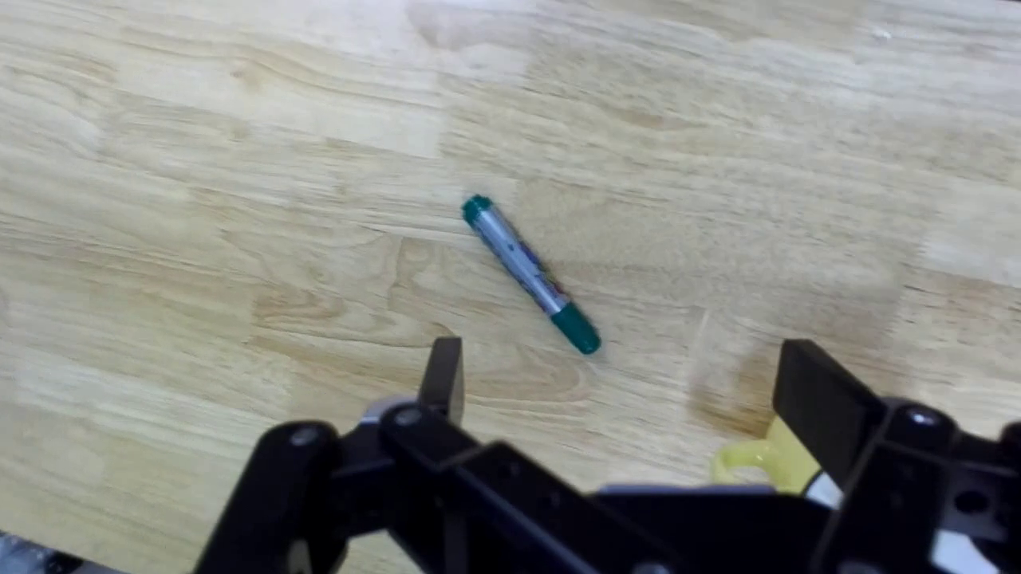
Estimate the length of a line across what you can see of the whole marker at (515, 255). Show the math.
Real size ≈ 11.9 cm
Edges: (468, 198), (595, 352)
Size in pixels = √((595 - 468)² + (352 - 198)²) = 200 px
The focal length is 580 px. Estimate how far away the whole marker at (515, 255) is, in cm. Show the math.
Depth = focal length · real size / size in pixels = 580 · 11.9 / 200 = 34.5 cm
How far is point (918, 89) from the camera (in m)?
0.307
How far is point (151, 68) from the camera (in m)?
0.384
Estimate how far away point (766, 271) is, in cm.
33.9
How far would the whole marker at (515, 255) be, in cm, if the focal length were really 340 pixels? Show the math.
Depth = focal length · real size / size in pixels = 340 · 11.9 / 200 = 20.2 cm
